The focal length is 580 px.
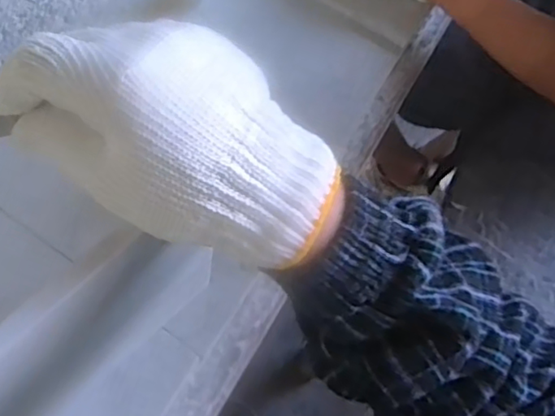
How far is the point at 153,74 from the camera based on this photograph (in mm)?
206

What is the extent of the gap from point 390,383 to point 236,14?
471mm

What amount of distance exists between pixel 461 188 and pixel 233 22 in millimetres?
353

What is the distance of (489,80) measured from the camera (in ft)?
2.45

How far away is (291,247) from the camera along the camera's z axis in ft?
0.76

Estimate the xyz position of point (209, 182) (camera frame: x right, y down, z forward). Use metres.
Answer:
(-0.027, -0.010, 0.214)

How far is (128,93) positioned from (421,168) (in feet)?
2.96

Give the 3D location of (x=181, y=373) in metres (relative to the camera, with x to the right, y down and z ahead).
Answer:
(-0.091, 0.144, 0.531)

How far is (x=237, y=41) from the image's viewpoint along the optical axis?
0.63 meters

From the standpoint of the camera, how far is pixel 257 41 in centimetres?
63.2

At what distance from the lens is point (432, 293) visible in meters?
0.25

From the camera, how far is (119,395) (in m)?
0.51

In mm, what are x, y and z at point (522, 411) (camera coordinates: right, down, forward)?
(98, 84, 289)

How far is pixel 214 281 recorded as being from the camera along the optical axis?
1.806 ft

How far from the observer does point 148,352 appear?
0.53m
